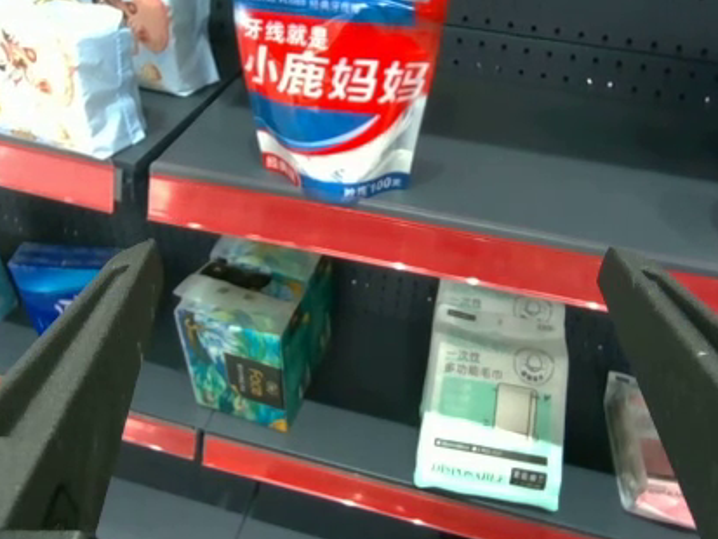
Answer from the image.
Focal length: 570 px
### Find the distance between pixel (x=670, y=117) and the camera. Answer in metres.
About 0.605 m.

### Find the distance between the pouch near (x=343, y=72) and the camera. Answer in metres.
About 0.395 m.

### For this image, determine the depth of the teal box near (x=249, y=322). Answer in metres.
About 0.611 m.

